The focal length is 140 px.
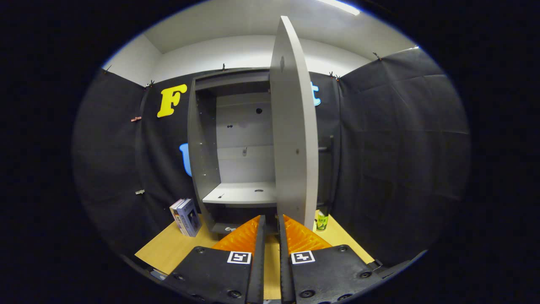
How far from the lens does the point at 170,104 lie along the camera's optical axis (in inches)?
33.03

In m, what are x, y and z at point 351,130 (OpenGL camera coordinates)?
(0.682, 0.269, -1.054)

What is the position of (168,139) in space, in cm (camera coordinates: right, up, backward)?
(-83.9, 16.9, -86.6)

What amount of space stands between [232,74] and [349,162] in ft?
3.808

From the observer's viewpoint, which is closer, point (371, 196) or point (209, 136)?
point (209, 136)

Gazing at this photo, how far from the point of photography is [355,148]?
103.0 cm

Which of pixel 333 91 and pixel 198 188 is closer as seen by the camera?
pixel 198 188

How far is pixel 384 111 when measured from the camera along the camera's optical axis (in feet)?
2.207

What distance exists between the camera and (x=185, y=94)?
34.05 inches

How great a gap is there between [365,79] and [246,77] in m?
0.932

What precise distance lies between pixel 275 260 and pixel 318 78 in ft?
5.235

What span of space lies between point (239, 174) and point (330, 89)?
1.193m

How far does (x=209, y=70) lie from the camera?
0.881 meters

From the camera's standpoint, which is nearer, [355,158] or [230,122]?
[230,122]

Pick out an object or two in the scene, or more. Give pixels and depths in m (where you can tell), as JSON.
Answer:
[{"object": "cabinet door", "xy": [293, 126]}, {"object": "table", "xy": [168, 249]}, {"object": "can", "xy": [322, 220], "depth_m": 0.678}, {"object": "shoe cabinet", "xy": [236, 152], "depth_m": 0.798}, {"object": "books", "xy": [185, 216], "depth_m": 0.571}]

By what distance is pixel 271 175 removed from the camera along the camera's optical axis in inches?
32.11

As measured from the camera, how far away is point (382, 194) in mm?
743

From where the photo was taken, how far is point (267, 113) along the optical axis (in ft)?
2.582
